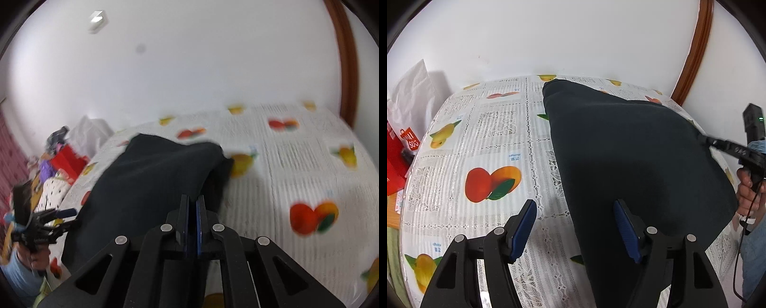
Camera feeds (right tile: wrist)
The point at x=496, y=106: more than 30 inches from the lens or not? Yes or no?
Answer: No.
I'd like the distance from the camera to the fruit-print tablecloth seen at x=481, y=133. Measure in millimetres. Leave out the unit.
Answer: 209
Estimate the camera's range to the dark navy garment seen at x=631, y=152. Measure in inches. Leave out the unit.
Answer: 5.5
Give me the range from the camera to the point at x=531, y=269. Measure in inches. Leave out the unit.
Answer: 4.3
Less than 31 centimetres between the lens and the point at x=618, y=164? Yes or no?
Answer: Yes.
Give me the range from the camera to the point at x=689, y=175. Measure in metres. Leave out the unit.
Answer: 0.136
